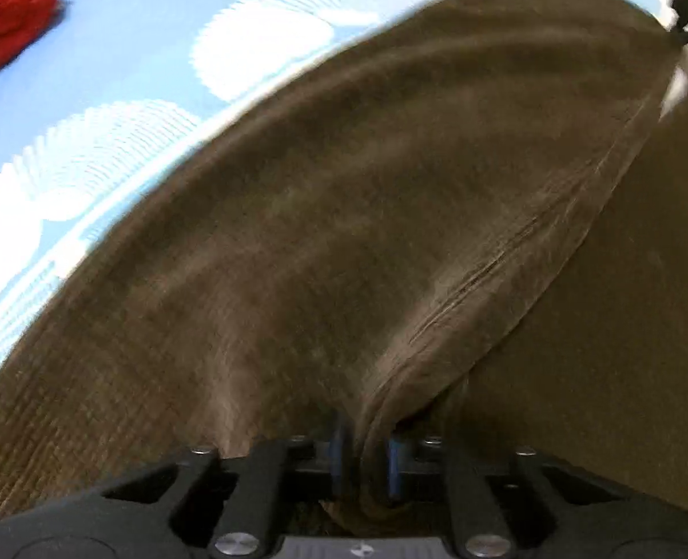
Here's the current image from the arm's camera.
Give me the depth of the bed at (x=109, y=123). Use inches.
Approx. 13.4 in
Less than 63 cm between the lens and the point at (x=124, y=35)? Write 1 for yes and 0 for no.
1
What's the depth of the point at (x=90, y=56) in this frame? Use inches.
Approx. 16.3 in
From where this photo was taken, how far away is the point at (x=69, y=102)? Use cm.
Approx. 37.1 cm
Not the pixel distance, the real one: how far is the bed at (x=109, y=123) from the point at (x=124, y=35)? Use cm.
Approx. 19.4 cm
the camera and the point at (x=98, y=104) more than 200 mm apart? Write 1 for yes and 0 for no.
1
